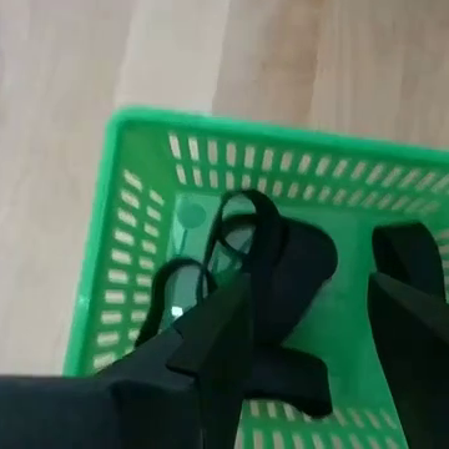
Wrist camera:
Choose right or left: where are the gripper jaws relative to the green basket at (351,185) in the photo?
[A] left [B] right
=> A
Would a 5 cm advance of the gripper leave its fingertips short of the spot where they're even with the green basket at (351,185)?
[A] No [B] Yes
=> B
